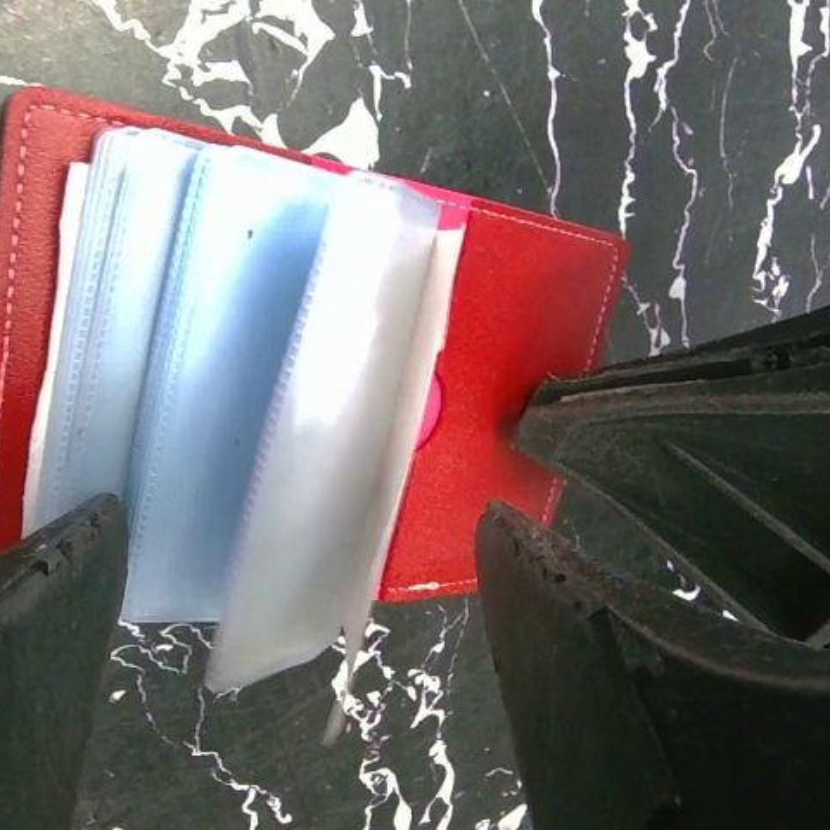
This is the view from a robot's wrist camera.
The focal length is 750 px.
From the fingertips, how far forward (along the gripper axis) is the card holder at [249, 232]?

37mm

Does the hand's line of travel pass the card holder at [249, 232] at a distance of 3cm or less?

No

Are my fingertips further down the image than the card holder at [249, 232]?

Yes

